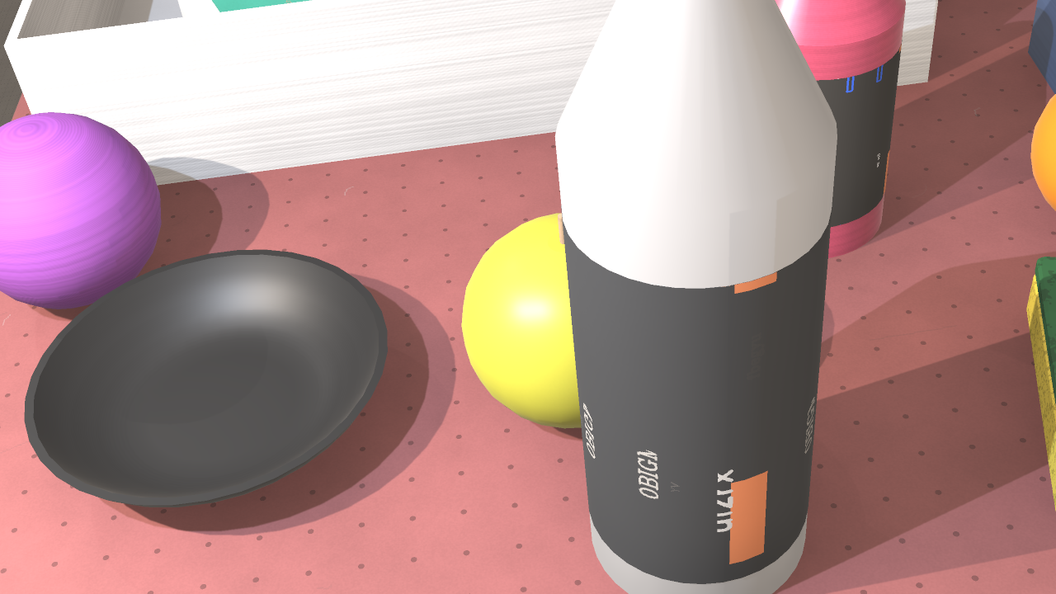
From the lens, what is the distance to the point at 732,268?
28.9cm

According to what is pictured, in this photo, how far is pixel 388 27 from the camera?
20.73 inches

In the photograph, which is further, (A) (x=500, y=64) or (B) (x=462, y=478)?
(A) (x=500, y=64)

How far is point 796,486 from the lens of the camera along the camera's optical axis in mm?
355

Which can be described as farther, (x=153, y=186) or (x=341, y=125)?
(x=341, y=125)

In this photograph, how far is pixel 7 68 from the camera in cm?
257.7

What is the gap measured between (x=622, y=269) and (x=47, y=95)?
328 millimetres

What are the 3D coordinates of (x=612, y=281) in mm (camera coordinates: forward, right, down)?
(302, 20, -4)

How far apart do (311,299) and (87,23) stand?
23.4 centimetres

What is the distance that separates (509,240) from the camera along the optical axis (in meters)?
0.414

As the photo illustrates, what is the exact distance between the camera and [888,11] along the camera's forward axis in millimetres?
432

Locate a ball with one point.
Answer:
(72, 210)

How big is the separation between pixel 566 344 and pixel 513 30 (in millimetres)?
189

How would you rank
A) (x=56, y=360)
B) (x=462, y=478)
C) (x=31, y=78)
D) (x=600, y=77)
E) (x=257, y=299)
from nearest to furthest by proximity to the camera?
(x=600, y=77) → (x=462, y=478) → (x=56, y=360) → (x=257, y=299) → (x=31, y=78)

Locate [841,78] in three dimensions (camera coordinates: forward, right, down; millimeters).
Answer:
(436, 105, -73)

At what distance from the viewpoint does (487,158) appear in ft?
1.826

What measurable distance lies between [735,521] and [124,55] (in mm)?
321

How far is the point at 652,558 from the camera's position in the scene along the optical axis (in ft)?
1.189
